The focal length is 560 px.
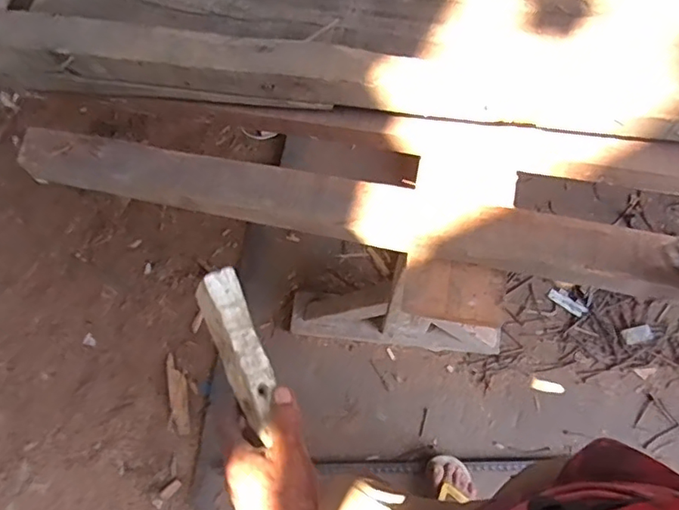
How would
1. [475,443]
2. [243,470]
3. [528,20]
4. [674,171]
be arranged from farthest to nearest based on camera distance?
[475,443] > [528,20] > [674,171] > [243,470]

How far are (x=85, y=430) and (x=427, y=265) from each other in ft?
3.46

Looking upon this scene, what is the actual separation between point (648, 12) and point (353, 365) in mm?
936

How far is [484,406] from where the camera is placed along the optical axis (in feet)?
4.20

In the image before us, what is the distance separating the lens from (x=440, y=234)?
586mm

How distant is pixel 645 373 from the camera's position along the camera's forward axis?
127.6 centimetres

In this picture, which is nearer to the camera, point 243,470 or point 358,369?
point 243,470

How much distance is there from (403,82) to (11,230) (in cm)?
129.4

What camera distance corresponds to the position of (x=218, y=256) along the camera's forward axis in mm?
1421

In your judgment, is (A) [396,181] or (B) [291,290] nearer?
(A) [396,181]

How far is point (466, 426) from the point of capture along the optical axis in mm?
1268

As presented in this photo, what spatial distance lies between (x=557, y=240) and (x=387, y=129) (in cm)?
21.9

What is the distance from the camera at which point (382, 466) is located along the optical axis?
1.23 metres

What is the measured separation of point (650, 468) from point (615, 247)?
0.685 feet

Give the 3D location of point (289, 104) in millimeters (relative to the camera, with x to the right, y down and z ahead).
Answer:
(-57, -170, 627)

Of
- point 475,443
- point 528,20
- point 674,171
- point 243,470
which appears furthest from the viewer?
point 475,443

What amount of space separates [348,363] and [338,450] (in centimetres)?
19.9

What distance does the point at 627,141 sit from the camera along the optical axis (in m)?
0.59

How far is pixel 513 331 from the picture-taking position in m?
1.33

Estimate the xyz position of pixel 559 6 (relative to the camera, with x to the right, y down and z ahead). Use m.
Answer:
(0.255, -0.287, 0.641)

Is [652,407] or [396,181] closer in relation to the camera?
[396,181]

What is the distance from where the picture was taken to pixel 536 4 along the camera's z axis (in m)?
0.65

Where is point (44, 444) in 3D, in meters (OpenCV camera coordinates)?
(-0.682, 0.438, 1.288)
